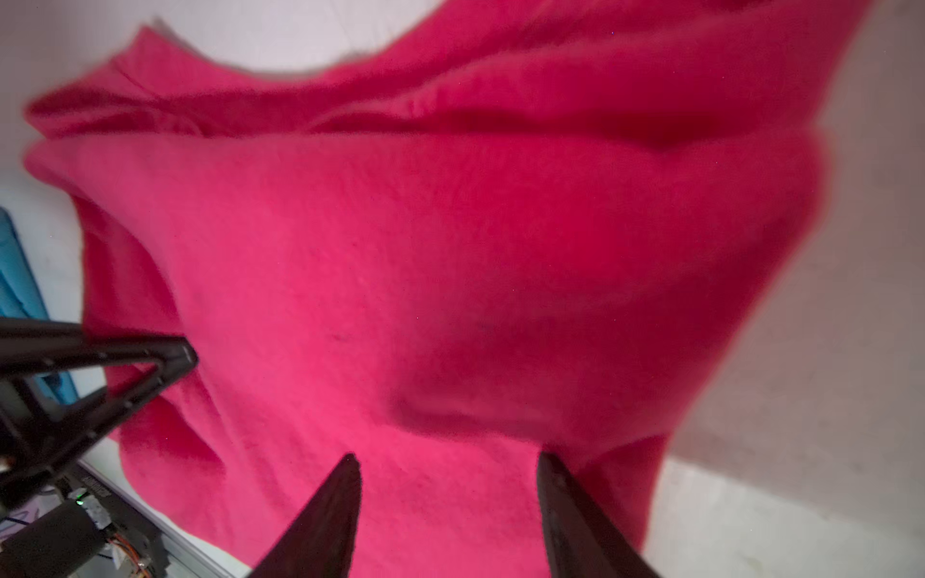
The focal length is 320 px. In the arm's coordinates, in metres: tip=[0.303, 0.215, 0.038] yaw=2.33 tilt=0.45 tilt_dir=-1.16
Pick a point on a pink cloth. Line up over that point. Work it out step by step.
Pink cloth: pixel (457, 245)
Where the gripper would land: (466, 431)
Offset right in the picture ≈ -0.003 m
Offset up in the picture ≈ 0.059 m
Picture right, in the arm's axes = (cos(yaw), sin(yaw)) = (cos(2.33), sin(2.33)) = (-0.688, 0.725)
Picture up, in the arm's axes = (-sin(yaw), cos(yaw)) = (-0.725, -0.688)
Move = offset right · picture right + offset up · picture up = -0.003 · (-0.688, 0.725) + 0.059 · (-0.725, -0.688) = (-0.041, -0.043) m
Goal = tip + move = (0.303, 0.215) + (-0.041, -0.043) = (0.262, 0.172) m
Distance to move = √((-0.041)² + (-0.043)²) = 0.059 m
Lined up before moving (within 0.02 m)? 0.059 ≥ 0.02, so no
